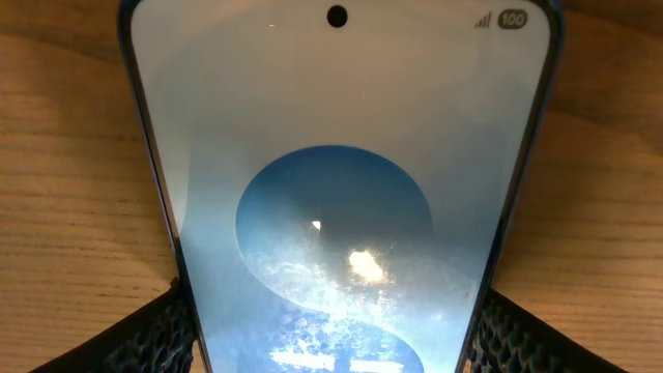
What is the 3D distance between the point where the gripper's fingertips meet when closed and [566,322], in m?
0.070

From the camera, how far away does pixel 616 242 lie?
85 millimetres

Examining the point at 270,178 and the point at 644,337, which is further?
the point at 644,337

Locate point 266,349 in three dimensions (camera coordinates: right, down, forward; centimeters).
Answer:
(-1.8, 4.3, 8.8)

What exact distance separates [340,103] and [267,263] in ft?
0.130

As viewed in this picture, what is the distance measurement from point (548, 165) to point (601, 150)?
0.011m

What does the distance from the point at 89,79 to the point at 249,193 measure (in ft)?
0.127

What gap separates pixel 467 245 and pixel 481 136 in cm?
2.5

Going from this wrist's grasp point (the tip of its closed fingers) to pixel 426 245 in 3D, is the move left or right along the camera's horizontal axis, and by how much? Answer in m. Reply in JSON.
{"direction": "right", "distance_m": 0.021}

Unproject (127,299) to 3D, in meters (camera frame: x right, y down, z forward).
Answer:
(-0.058, 0.032, 0.094)

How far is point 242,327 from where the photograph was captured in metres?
0.085

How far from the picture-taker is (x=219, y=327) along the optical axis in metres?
0.086

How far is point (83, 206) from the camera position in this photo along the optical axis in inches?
3.15

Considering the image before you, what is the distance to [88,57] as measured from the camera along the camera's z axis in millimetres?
64

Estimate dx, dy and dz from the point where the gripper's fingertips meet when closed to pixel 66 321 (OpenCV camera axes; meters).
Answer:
(-0.078, 0.006, 0.003)

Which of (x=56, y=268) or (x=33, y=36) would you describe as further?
(x=56, y=268)

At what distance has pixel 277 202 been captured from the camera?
2.78 inches

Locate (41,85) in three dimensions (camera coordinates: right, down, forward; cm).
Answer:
(-5.9, -2.0, 6.7)

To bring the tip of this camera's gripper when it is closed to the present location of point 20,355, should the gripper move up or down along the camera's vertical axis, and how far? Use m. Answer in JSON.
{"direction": "down", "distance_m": 0.019}

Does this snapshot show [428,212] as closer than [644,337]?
Yes

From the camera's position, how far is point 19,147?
7.3cm

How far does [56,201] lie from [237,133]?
0.051 m

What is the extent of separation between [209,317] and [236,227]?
0.029 meters

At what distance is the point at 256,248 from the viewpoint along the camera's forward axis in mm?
75

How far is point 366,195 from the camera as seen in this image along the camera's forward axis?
0.069 m
